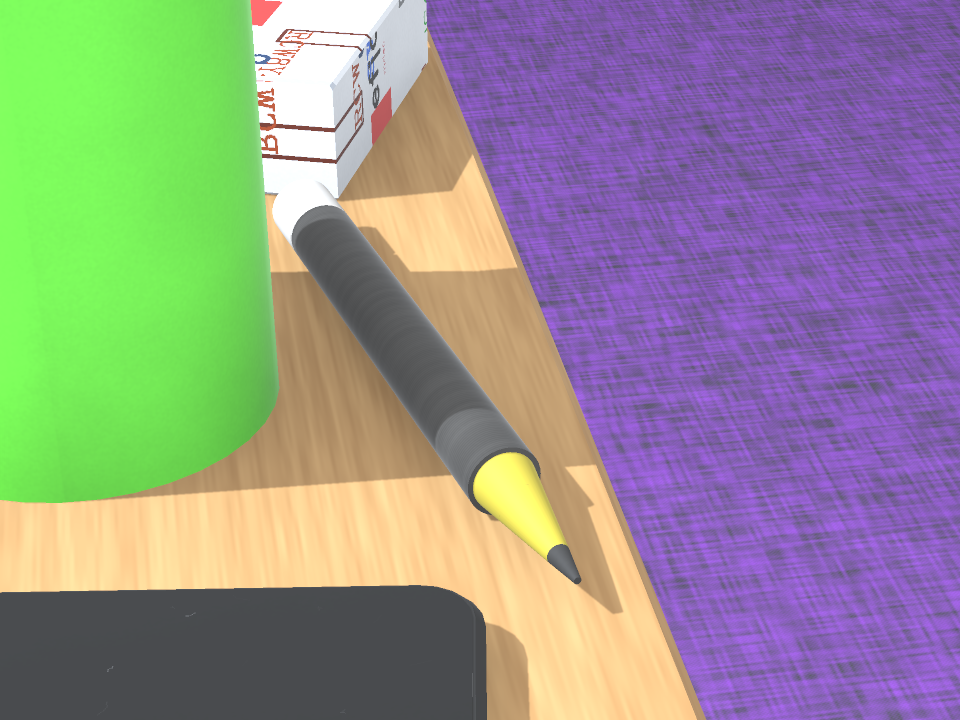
<question>Which is the far one, the marker at (422, 370) or the spot at (820, 201)?</question>
<answer>The spot at (820, 201)</answer>
<question>Quick check: how far is the spot at (820, 201) from the marker at (422, 370)?</question>
<answer>Approximately 188.0 cm</answer>
<question>Tell me which of the spot at (194, 596) and the spot at (490, 72) is more distant from the lens.</question>
<answer>The spot at (490, 72)</answer>
<question>Is it the spot at (241, 34) or the spot at (260, 33) that's closer to the camera?</question>
<answer>The spot at (241, 34)</answer>
<question>Need depth of the spot at (553, 618) from the camera.</question>
<answer>Approximately 34.5 cm</answer>
<question>How far from the camera would you say the spot at (41, 273) is?</question>
<answer>Approximately 35.5 cm</answer>
<question>How far are the spot at (194, 596) and the spot at (241, 34) from each other?</question>
<answer>Approximately 9.4 cm</answer>
